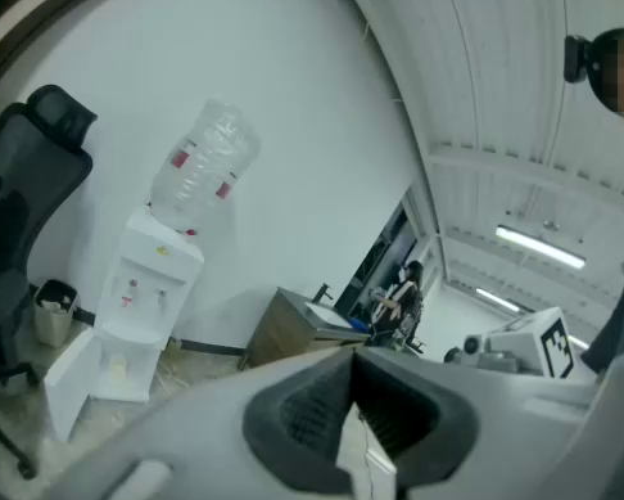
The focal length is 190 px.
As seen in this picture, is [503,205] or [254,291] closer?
[254,291]

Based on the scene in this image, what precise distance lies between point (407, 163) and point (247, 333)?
247.6 cm

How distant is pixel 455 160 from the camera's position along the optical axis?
1794 mm

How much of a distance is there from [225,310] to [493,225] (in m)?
3.819

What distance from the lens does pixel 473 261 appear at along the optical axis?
3.450 m

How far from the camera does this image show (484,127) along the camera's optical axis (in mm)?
1342

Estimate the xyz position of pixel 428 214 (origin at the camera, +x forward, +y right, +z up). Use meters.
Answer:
(2.991, 2.007, 0.642)

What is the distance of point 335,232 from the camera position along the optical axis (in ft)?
5.691

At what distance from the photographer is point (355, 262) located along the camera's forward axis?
2116 millimetres

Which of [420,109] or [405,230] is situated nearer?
[420,109]

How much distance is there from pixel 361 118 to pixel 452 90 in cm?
104.0

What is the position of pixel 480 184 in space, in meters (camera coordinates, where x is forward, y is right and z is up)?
(1.975, 2.254, 0.916)

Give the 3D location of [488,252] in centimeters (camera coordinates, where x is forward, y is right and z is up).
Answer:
(277.6, 329.4, -4.8)

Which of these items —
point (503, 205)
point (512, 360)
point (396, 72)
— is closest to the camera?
point (512, 360)

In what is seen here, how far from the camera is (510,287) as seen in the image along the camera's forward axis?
122.19 inches

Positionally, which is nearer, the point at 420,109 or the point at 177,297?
the point at 177,297

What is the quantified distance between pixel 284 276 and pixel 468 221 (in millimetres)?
3314

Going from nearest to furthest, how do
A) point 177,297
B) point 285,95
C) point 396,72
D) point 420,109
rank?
point 177,297
point 285,95
point 396,72
point 420,109

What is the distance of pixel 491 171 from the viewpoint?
1523mm

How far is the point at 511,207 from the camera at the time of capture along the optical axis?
1840 millimetres

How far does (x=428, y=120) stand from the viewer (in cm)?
172.4

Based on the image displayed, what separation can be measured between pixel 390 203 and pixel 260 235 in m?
1.611

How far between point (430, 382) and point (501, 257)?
4.259 meters
